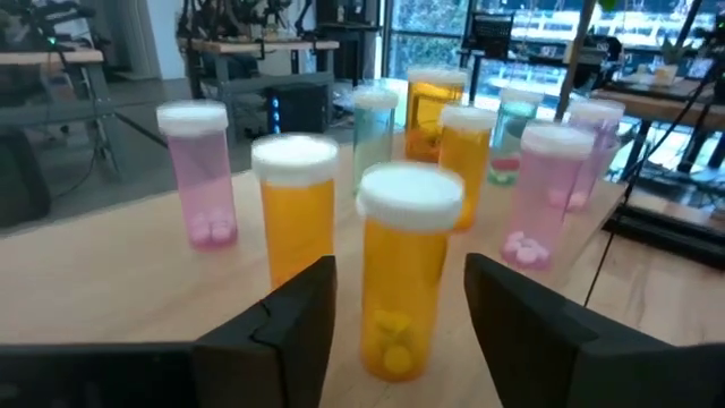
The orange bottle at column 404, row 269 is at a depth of 98mm.
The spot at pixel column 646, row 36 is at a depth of 3179mm.
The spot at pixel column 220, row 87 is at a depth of 3147mm.
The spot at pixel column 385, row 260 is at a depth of 99mm.
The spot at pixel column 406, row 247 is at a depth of 95mm.
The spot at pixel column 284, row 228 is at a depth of 122mm.
